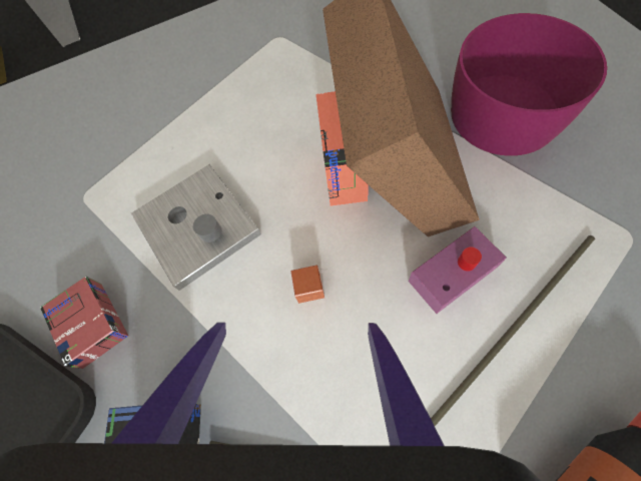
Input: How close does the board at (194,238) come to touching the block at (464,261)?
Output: 0.129 m.
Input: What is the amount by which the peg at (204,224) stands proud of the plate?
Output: 0.014 m.
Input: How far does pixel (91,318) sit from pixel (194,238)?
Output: 0.096 m.
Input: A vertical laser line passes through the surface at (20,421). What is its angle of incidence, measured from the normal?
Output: 0 degrees.
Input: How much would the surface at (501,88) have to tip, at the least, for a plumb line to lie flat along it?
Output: 90 degrees.
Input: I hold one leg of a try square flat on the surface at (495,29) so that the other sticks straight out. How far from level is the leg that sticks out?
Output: 2 degrees.
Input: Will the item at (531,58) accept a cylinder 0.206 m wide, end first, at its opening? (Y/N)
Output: N.
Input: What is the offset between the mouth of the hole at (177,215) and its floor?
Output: 0.010 m.
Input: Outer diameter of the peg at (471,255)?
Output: 0.013 m.
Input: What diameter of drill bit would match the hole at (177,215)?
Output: 0.017 m.
